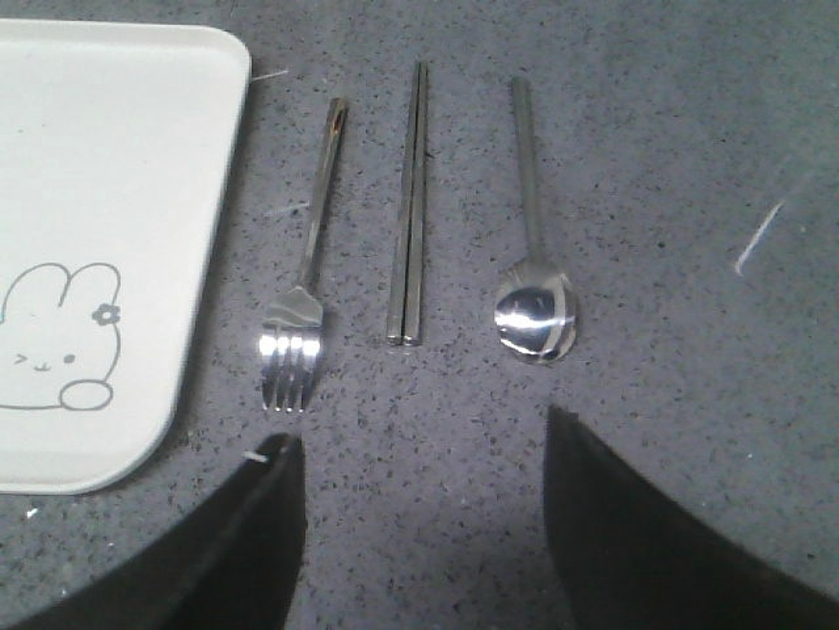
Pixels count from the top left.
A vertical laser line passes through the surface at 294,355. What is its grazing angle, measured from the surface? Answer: 81°.
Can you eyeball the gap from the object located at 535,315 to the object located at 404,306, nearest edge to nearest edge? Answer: 0.033 metres.
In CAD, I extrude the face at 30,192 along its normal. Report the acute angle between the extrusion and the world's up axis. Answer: 0°.
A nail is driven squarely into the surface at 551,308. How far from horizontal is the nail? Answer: 87°.
